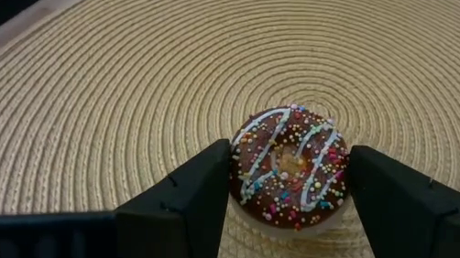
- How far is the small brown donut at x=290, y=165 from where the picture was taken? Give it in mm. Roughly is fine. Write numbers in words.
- one hundred four millimetres
